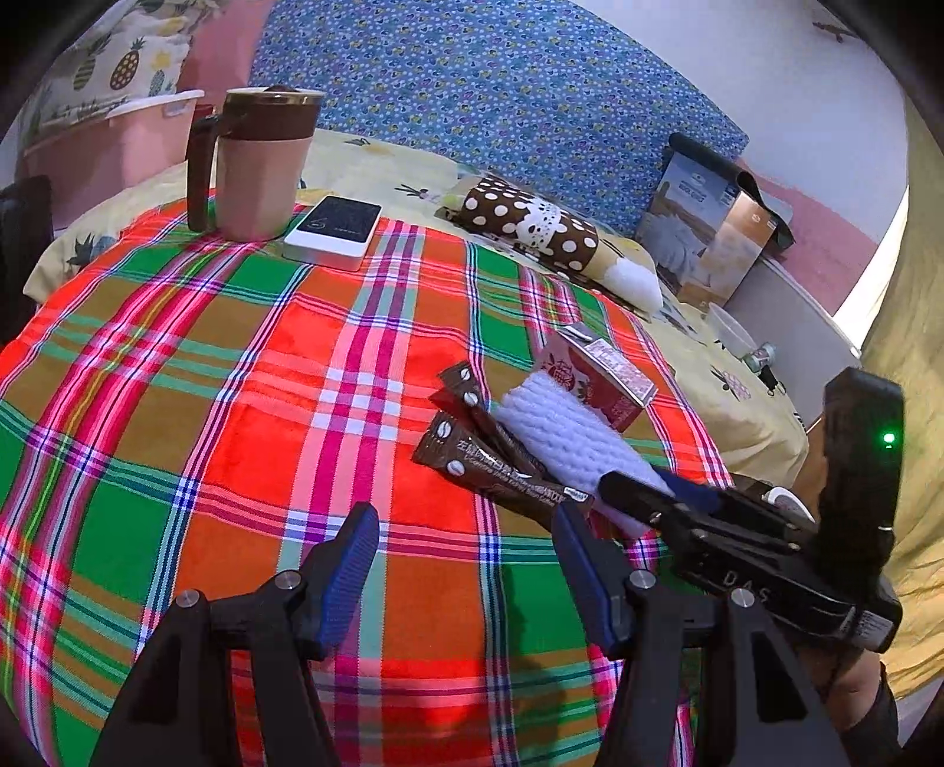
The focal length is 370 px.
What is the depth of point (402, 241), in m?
0.314
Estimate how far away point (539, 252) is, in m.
0.662
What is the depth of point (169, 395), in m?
0.132
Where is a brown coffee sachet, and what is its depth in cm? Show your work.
Location: (457, 379)
Edge pixels: (451, 366), (530, 474)
Size in pixels = sqrt((530 - 451)^2 + (474 - 366)^2) = 134 px
Actual size ≈ 7.1 cm
Distance = focal length * actual size / size in pixels = 370 * 7.1 / 134 = 19.6 cm
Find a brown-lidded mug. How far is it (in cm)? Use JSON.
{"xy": [251, 179], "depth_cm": 19.8}
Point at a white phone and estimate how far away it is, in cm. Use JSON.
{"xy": [332, 235], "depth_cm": 26.5}
